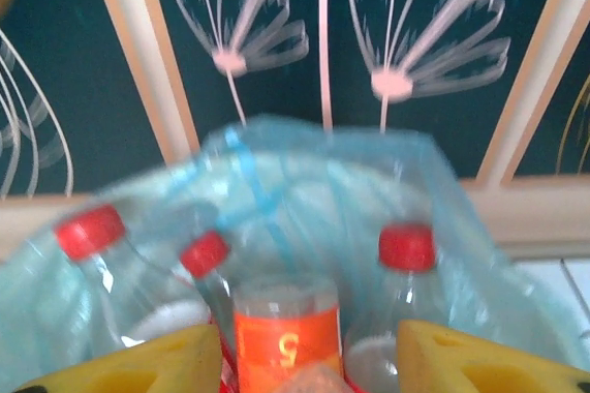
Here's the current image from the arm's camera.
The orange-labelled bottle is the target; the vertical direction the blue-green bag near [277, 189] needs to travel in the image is down.
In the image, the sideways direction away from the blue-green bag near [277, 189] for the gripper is right.
